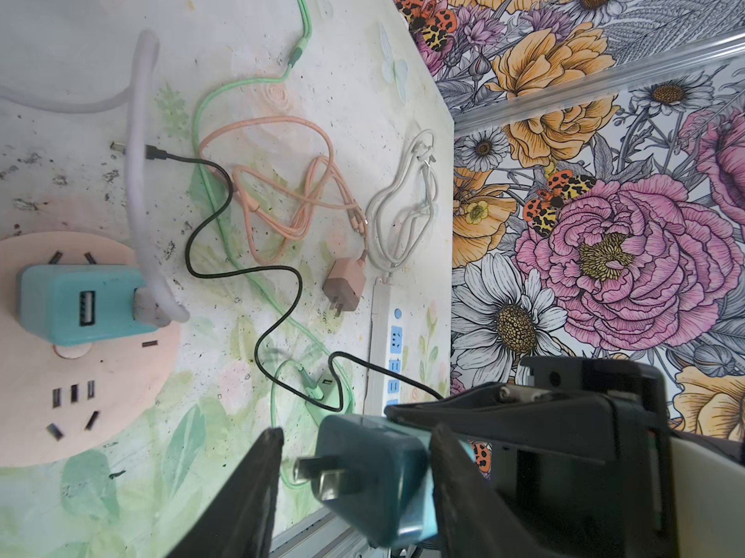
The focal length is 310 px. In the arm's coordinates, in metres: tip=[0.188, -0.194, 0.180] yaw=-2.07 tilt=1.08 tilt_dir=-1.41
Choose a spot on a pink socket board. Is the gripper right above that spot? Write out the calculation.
Pink socket board: pixel (6, 413)
Going straight down, the gripper lands at: (354, 449)
Offset right in the picture ≈ -0.048 m
Offset up in the picture ≈ -0.001 m
Picture right, in the arm's axes = (cos(yaw), sin(yaw)) = (cos(-2.07), sin(-2.07)) = (-0.479, -0.878)
Picture up, in the arm's axes = (-sin(yaw), cos(yaw)) = (0.878, -0.479)
Move = offset right * picture right + offset up * picture up = -0.048 * (-0.479, -0.878) + (-0.001) * (0.878, -0.479) = (0.022, 0.043) m
New position = tip + move = (0.188, -0.194) + (0.022, 0.043) = (0.210, -0.151) m
Length of the move = sqrt(0.022^2 + 0.043^2) = 0.048 m
Lined up (within 0.02 m)? 0.048 >= 0.02, so no
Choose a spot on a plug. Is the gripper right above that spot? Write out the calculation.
Plug: pixel (344, 283)
Going straight down, the gripper lands at: (354, 449)
Offset right in the picture ≈ 0.196 m (measured in the arm's xy plane; from this camera angle, the point appears left of the landing spot)
Offset up in the picture ≈ 0.063 m
Picture right, in the arm's axes = (cos(yaw), sin(yaw)) = (cos(-2.07), sin(-2.07)) = (-0.479, -0.878)
Picture up, in the arm's axes = (-sin(yaw), cos(yaw)) = (0.878, -0.479)
Move = offset right * picture right + offset up * picture up = 0.196 * (-0.479, -0.878) + 0.063 * (0.878, -0.479) = (-0.039, -0.202) m
New position = tip + move = (0.188, -0.194) + (-0.039, -0.202) = (0.149, -0.396) m
Length of the move = sqrt((-0.039)^2 + (-0.202)^2) = 0.206 m
Lined up (within 0.02 m)? 0.206 >= 0.02, so no
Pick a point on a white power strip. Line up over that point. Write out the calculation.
White power strip: pixel (388, 303)
Going straight down, the gripper lands at: (354, 449)
Offset right in the picture ≈ 0.298 m
Offset up in the picture ≈ 0.044 m
Picture right, in the arm's axes = (cos(yaw), sin(yaw)) = (cos(-2.07), sin(-2.07)) = (-0.479, -0.878)
Picture up, in the arm's axes = (-sin(yaw), cos(yaw)) = (0.878, -0.479)
Move = offset right * picture right + offset up * picture up = 0.298 * (-0.479, -0.878) + 0.044 * (0.878, -0.479) = (-0.104, -0.283) m
New position = tip + move = (0.188, -0.194) + (-0.104, -0.283) = (0.084, -0.477) m
Length of the move = sqrt((-0.104)^2 + (-0.283)^2) = 0.302 m
Lined up to begin with (within 0.02 m)? 0.302 >= 0.02, so no
